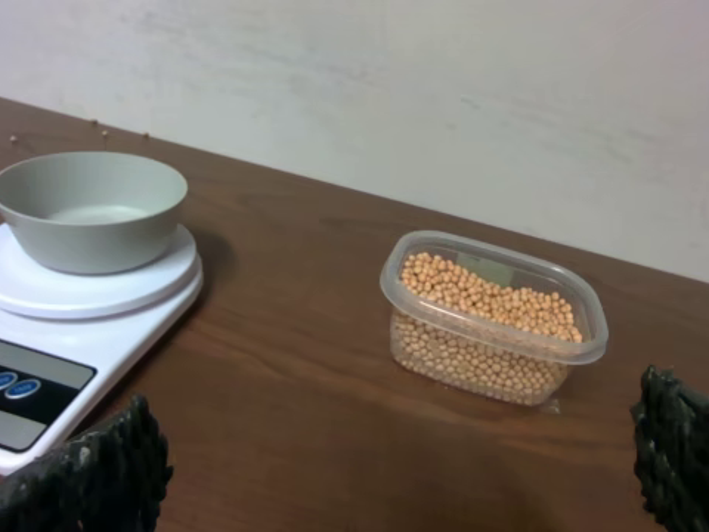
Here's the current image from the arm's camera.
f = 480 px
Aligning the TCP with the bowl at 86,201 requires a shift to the left.
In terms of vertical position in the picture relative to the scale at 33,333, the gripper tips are further down.
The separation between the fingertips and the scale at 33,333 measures 28.6 cm.
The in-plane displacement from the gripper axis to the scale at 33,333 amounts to 21.3 cm to the left and 8.6 cm down.
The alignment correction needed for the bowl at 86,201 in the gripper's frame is 23.9 cm to the left and 4.1 cm down.
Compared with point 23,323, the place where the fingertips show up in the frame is lower.
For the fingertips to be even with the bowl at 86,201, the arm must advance 28.9 cm.
